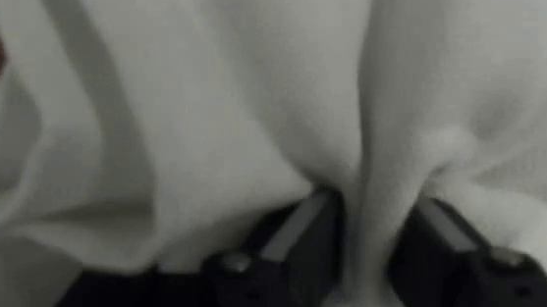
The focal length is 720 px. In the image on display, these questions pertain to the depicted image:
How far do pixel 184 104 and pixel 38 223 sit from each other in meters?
0.038

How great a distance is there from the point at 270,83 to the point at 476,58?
1.57 inches

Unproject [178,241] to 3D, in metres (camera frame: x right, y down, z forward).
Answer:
(-0.019, 0.017, 0.140)

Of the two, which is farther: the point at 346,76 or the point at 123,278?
the point at 346,76

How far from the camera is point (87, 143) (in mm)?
138

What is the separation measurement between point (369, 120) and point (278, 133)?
1.9 centimetres

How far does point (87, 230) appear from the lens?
0.141 m

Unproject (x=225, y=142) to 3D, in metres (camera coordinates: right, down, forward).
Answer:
(-0.010, -0.002, 0.142)

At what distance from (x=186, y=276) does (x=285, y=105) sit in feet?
0.133

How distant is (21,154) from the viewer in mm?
138

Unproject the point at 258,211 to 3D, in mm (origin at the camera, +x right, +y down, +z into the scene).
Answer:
(-3, 12, 146)

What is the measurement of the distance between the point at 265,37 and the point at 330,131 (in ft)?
0.075

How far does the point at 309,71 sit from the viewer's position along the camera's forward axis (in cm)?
14.1

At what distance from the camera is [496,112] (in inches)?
5.81

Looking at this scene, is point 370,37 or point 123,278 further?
point 370,37

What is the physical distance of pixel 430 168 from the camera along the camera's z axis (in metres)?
0.146

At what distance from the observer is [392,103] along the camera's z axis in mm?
145

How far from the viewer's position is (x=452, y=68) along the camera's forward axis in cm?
14.1

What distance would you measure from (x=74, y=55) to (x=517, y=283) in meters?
0.088

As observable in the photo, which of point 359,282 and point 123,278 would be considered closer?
point 123,278

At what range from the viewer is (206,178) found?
0.140 m
